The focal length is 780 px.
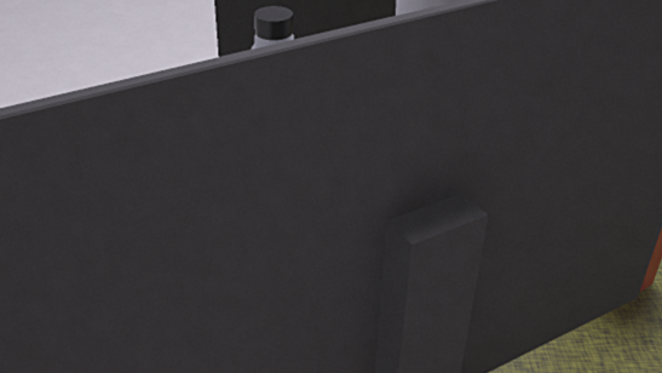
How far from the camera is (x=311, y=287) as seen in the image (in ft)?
1.47

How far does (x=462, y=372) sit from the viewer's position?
1.935 ft

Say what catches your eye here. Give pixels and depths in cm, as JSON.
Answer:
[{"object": "monitor", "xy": [317, 242], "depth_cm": 43.0}]

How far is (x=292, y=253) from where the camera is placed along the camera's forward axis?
0.42m

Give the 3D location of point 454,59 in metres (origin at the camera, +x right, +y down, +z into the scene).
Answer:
(0.065, -0.067, 0.413)

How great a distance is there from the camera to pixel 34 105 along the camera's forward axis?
30.6 cm

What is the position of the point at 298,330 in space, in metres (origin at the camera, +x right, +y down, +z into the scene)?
(-0.019, 0.085, 0.460)

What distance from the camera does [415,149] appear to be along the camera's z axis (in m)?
0.43

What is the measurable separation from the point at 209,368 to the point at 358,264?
104 millimetres

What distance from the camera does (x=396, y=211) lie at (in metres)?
0.45

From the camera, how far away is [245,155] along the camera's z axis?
37.2 centimetres

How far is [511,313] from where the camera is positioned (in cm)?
58.2
